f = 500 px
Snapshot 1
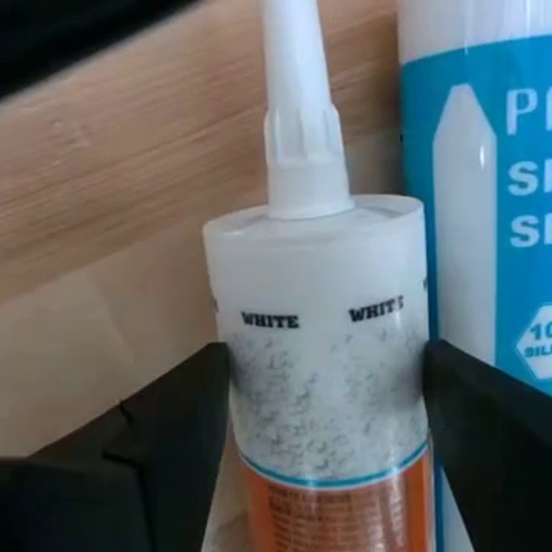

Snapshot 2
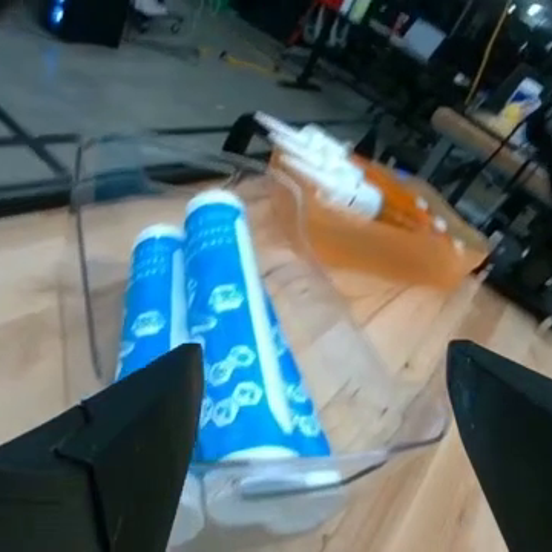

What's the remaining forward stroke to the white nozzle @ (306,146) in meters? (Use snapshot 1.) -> The along-axis distance from the fingertips to the white nozzle @ (306,146) works out to 0.005 m.
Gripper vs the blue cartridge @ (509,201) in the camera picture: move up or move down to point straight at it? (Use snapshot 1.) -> In image space, the end effector points at the blue cartridge @ (509,201) after moving up.
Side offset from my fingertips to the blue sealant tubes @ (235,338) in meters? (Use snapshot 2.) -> With respect to the gripper tips, the lateral displacement of the blue sealant tubes @ (235,338) is 0.037 m to the left.
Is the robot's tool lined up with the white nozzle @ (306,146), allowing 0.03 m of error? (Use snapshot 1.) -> nope
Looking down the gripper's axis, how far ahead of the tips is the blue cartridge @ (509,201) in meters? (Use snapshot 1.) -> Measured along the approach axis, the fingertips are short of the blue cartridge @ (509,201) by 0.017 m.
